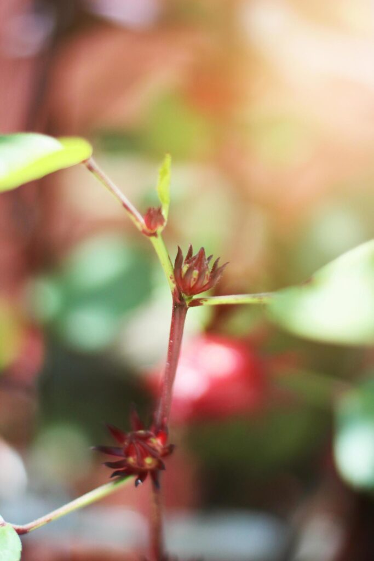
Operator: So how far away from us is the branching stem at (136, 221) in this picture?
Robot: Close to 21.2 centimetres.
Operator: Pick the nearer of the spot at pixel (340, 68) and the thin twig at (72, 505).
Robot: the thin twig at (72, 505)
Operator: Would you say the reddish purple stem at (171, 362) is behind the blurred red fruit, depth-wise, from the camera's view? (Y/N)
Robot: N
